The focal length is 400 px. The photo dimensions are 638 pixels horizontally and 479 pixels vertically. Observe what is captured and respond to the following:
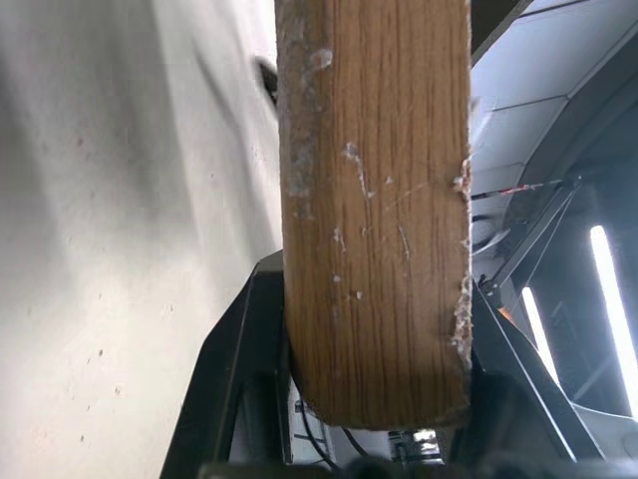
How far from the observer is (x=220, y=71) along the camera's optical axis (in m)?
0.259

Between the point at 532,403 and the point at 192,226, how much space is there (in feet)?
0.534

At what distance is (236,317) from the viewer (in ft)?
0.221

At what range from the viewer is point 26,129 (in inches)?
4.15

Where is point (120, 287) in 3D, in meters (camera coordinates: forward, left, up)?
(0.130, 0.066, -0.016)

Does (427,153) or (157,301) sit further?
(157,301)

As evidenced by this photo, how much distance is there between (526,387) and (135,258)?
12.8cm

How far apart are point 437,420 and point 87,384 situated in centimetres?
9.8

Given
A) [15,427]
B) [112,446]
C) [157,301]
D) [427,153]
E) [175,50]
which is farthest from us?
[175,50]

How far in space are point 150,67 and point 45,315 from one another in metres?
0.121

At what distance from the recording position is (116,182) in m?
0.138

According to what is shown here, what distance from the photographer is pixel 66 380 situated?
0.103 meters

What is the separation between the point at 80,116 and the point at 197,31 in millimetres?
135

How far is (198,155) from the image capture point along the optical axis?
0.205m

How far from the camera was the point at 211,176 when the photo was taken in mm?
218

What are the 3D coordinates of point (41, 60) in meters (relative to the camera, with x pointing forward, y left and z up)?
(0.113, 0.081, 0.053)

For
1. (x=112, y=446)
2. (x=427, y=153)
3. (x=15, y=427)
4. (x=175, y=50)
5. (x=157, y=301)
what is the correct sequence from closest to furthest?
(x=427, y=153)
(x=15, y=427)
(x=112, y=446)
(x=157, y=301)
(x=175, y=50)

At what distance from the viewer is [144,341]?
0.137 metres

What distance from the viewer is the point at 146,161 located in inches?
6.23

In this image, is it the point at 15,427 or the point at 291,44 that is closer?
the point at 291,44

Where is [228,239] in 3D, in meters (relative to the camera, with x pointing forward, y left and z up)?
(0.225, 0.051, 0.001)

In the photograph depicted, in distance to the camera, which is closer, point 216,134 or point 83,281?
point 83,281
